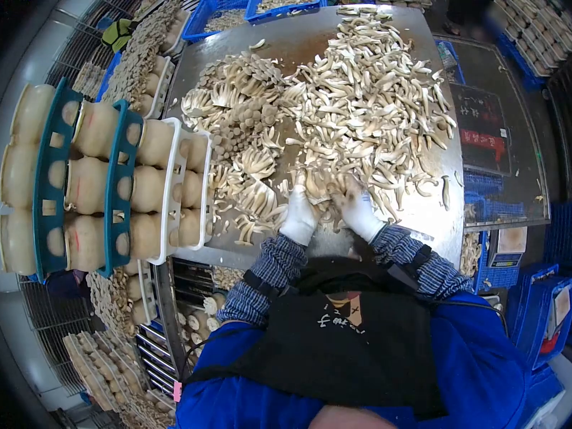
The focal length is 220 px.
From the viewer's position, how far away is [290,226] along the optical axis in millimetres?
440

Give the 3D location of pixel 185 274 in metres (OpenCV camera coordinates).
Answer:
(-0.817, 0.476, 1.587)

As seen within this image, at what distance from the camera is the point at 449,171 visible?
21.25 inches

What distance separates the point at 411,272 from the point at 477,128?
734 mm

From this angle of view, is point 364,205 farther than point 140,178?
No

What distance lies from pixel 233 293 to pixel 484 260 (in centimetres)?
125.5

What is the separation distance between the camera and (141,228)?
1.638 ft

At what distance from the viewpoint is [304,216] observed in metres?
0.444

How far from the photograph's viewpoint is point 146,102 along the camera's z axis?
869 mm

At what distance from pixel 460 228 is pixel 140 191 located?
3.044 ft

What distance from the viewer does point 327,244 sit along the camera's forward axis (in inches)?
26.43

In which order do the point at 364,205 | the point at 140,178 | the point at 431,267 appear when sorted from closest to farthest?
the point at 431,267 < the point at 364,205 < the point at 140,178

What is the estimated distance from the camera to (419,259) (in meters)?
0.353

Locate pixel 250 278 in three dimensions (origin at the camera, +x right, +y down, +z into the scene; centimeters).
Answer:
(-7.2, 12.8, 42.3)

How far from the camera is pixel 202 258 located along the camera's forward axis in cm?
81.3

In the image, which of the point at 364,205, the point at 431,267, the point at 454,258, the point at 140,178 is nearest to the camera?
the point at 431,267

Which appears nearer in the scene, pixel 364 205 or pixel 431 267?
pixel 431 267

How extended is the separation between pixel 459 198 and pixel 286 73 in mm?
764

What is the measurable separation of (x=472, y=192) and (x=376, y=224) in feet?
2.647

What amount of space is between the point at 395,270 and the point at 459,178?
1.443 ft

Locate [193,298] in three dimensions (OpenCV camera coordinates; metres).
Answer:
(-0.812, 0.720, 1.676)

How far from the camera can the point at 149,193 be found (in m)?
0.499
